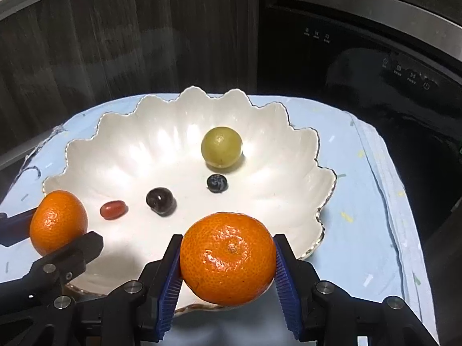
Estimate depth: the green fruit seen at (221, 146). Report lengths in millimetres. Answer: 270 mm
What's the actual width across the green fruit seen at (221, 146), in millimetres? Answer: 46 mm
camera to the white scalloped bowl seen at (143, 150) distance pls
Report lengths in millimetres. Answer: 314 mm
